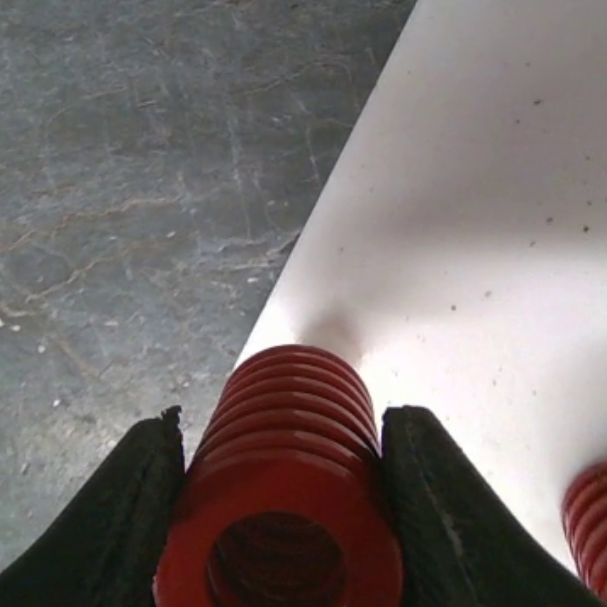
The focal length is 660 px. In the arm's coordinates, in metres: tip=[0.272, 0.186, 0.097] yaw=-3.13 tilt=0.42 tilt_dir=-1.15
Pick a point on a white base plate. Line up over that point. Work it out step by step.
White base plate: at (550, 253)
Where the gripper would land: (267, 448)
Offset right in the picture ≈ 0.055 m
Offset up in the picture ≈ 0.019 m
Picture right, in the arm's axes = (cos(yaw), sin(yaw)) = (cos(-3.13), sin(-3.13)) = (-1.000, -0.012)
Picture up, in the arm's axes = (-sin(yaw), cos(yaw)) = (0.012, -1.000)
Move = offset right * picture right + offset up * picture up = 0.055 * (-1.000, -0.012) + 0.019 * (0.012, -1.000) = (-0.055, -0.020) m
Goal = tip + move = (0.272, 0.186) + (-0.055, -0.020) = (0.217, 0.166) m
Distance to move = sqrt((-0.055)^2 + (-0.020)^2) = 0.059 m
Lined up before moving (within 0.02 m)? 0.059 >= 0.02, so no
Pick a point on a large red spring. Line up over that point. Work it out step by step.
Large red spring: at (284, 541)
Where the gripper would land: (267, 448)
Offset right in the picture ≈ 0.003 m
Offset up in the picture ≈ -0.011 m
Picture right, in the arm's axes = (cos(yaw), sin(yaw)) = (cos(-3.13), sin(-3.13)) = (-1.000, -0.012)
Picture up, in the arm's axes = (-sin(yaw), cos(yaw)) = (0.012, -1.000)
Move = offset right * picture right + offset up * picture up = 0.003 * (-1.000, -0.012) + (-0.011) * (0.012, -1.000) = (-0.003, 0.011) m
Goal = tip + move = (0.272, 0.186) + (-0.003, 0.011) = (0.269, 0.197) m
Distance to move = sqrt((-0.003)^2 + 0.011^2) = 0.011 m
Lined up before moving (within 0.02 m)? 0.011 < 0.02, so yes
